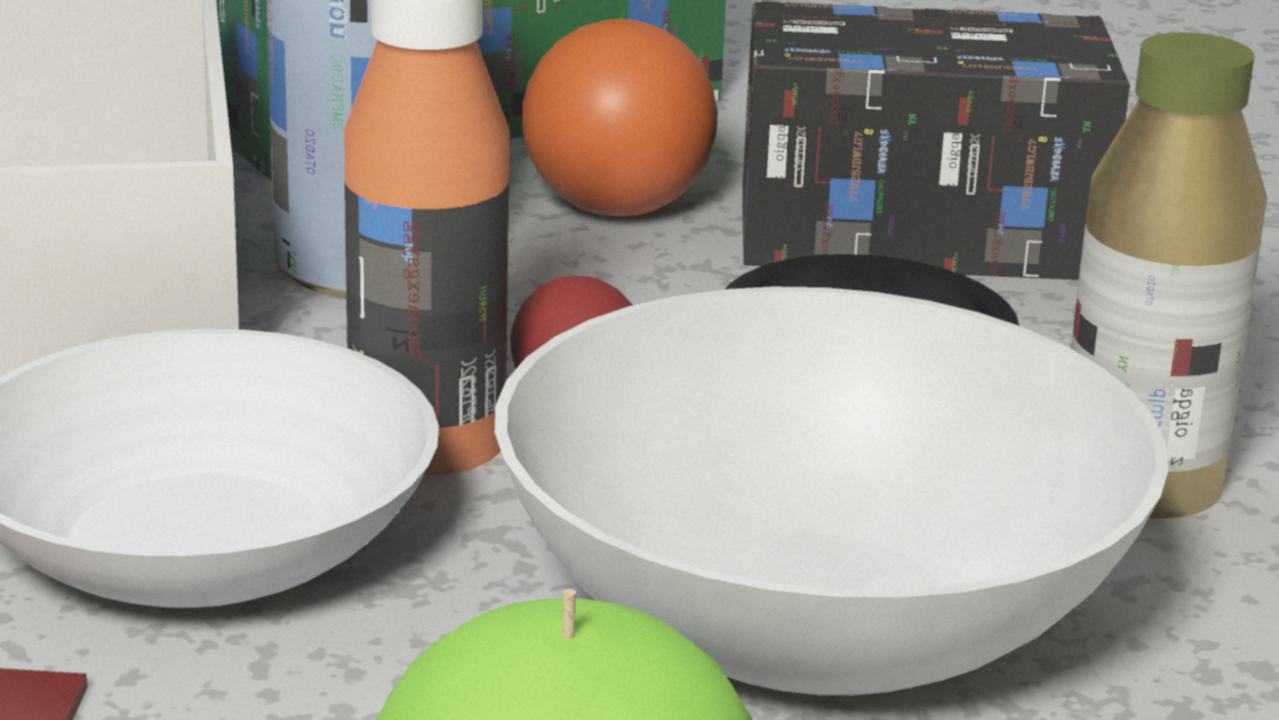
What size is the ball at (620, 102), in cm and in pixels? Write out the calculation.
Real size ≈ 6.7 cm
Edge pixels: (620, 19), (620, 216)
Apparent size = 216 - 19 = 197 px
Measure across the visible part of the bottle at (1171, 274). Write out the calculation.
Real size ≈ 4.7 cm
Edge pixels: (1081, 262), (1254, 286)
Apparent size = sqrt((1254 - 1081)^2 + (286 - 262)^2) = 175 px
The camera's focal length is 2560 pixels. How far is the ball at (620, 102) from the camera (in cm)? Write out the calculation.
Distance from the camera = focal length * real size / apparent size = 2560 * 6.7 / 197 = 87.1 cm
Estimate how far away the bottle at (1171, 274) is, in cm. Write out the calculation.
Distance from the camera = focal length * real size / apparent size = 2560 * 4.7 / 175 = 68.8 cm
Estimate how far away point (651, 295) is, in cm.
84.5
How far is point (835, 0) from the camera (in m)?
1.139
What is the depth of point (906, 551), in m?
0.690
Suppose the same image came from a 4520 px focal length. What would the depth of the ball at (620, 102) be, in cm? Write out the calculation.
Distance from the camera = focal length * real size / apparent size = 4520 * 6.7 / 197 = 153.7 cm
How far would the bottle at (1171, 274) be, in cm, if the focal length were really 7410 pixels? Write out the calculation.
Distance from the camera = focal length * real size / apparent size = 7410 * 4.7 / 175 = 199.0 cm
